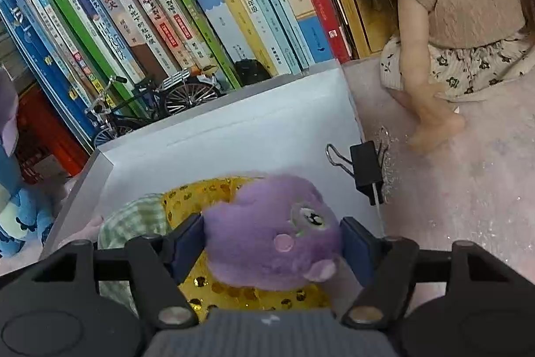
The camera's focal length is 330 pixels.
I need the width of the round purple plush toy. -> 5.3 cm
